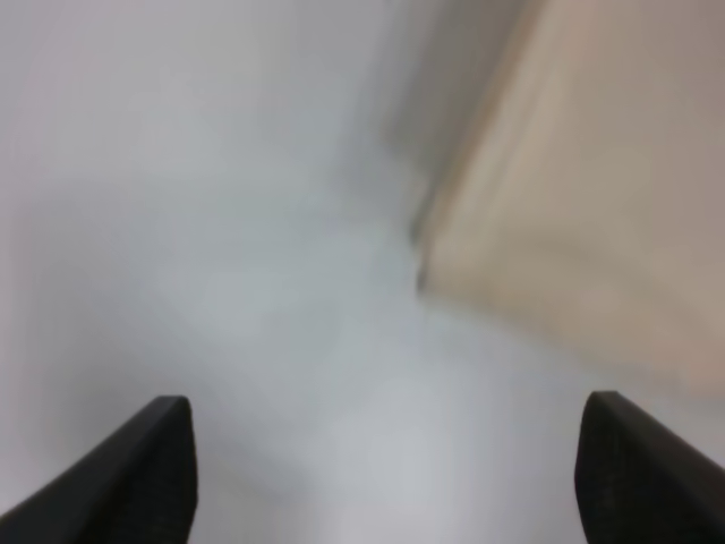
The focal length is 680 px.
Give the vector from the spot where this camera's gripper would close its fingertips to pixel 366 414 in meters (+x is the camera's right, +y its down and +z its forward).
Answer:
(-0.004, 0.032, 0.188)

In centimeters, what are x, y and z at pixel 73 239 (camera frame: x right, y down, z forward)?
(-11.8, -1.5, 27.6)

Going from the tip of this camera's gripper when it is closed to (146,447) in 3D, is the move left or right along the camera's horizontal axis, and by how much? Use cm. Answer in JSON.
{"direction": "left", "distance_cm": 3.6}

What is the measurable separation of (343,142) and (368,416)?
124 millimetres

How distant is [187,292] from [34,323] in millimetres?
65

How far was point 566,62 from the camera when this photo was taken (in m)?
0.258

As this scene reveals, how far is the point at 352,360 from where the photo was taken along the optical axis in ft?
0.989

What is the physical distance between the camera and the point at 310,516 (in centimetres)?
32.9

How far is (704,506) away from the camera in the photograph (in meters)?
0.085

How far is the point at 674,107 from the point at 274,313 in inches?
7.01

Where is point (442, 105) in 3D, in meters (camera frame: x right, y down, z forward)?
(0.028, -0.065, 0.263)

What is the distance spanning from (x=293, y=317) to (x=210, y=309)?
3.5cm

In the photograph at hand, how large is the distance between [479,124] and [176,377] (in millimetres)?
167

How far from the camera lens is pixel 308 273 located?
0.286 metres

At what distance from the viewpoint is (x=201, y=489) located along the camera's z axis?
322mm

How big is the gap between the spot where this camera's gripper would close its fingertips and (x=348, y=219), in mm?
164

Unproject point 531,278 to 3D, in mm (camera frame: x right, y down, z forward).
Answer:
(69, 1, 290)

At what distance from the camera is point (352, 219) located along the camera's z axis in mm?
278

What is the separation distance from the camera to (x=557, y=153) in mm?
269

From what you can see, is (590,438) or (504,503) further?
(504,503)

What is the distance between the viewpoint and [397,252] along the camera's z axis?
0.931 feet

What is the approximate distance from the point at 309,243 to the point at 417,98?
0.072 metres

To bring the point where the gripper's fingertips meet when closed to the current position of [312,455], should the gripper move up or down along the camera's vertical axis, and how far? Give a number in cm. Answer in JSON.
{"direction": "down", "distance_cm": 5.2}

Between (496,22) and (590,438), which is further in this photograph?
(496,22)

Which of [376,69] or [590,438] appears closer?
[590,438]
